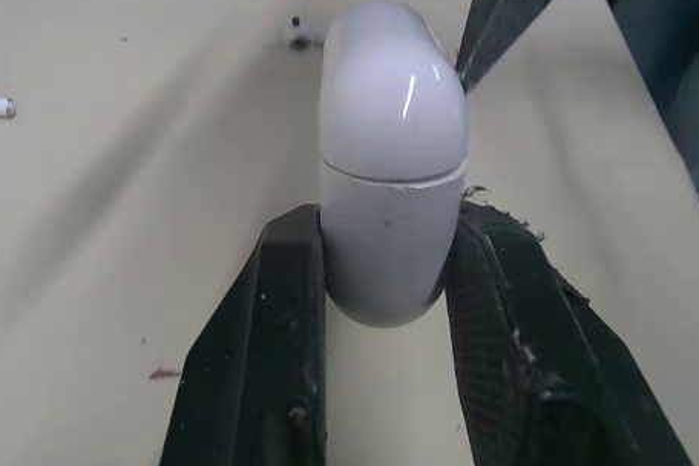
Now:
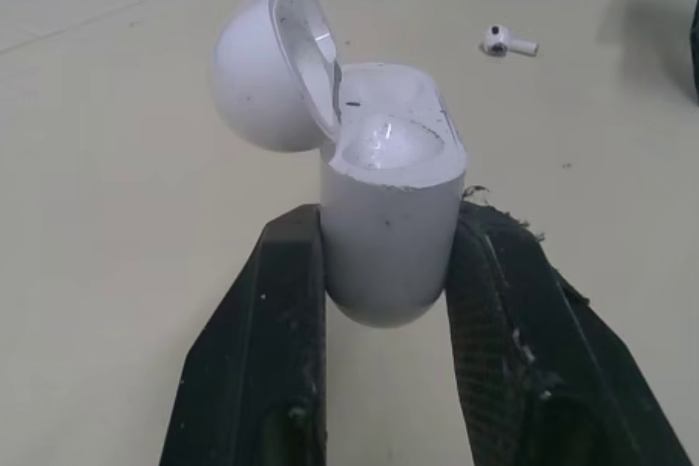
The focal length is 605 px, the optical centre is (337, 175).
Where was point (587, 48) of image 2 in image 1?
hidden
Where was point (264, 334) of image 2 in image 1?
on the gripper
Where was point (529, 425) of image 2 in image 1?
on the gripper
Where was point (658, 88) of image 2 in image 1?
hidden
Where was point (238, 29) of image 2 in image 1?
moved
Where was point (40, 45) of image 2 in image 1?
out of view
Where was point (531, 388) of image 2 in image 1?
on the gripper
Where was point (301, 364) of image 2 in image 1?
on the gripper
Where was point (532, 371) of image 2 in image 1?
on the gripper
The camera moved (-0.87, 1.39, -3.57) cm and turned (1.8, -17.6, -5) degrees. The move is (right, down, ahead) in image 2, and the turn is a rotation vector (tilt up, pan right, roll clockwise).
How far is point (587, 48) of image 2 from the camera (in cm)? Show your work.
Match in image 1: hidden, so can't triangulate
Depth by eye ~ 34.0 cm
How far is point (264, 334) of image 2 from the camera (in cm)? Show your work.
Match in image 1: it moves with the camera, so can't triangulate
Depth by eye ~ 6.6 cm
